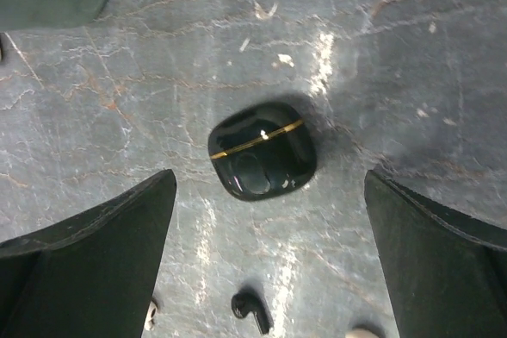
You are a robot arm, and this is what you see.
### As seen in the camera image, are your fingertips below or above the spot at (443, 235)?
Above.

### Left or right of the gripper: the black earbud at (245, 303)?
Left.

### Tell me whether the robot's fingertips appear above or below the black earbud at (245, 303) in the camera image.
Above.

